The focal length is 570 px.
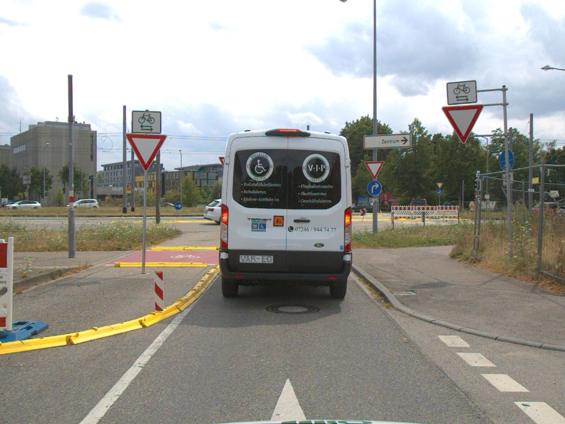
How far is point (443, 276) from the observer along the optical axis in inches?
420

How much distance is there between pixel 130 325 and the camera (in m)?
6.78

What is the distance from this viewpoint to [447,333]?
674 cm

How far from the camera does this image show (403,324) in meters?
7.15

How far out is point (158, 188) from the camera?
25.6 metres

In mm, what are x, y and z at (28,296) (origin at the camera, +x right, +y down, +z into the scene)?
(-3958, 1251, 9002)

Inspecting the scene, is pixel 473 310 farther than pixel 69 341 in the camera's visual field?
Yes

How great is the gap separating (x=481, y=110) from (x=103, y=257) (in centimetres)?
1008

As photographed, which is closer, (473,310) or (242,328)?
(242,328)

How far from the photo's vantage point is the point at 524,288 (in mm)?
8956

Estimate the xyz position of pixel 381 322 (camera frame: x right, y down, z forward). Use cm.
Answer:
(127, 135, 729)

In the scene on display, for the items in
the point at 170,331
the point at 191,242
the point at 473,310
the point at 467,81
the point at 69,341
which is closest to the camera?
the point at 69,341

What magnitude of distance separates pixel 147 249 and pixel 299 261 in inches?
422

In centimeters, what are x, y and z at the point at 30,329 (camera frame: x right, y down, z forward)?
(-279, 124, 638)

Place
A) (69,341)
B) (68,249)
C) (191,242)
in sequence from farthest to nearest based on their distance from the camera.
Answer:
(191,242) → (68,249) → (69,341)

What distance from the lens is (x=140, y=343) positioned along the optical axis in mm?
6923

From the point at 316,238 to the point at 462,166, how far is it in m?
71.0

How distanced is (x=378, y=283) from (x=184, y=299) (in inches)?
143

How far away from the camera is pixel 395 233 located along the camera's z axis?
2403cm

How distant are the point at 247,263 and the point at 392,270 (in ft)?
17.0

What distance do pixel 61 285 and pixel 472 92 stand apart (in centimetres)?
865

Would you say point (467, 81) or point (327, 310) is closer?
point (327, 310)

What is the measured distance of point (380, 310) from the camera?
8110mm
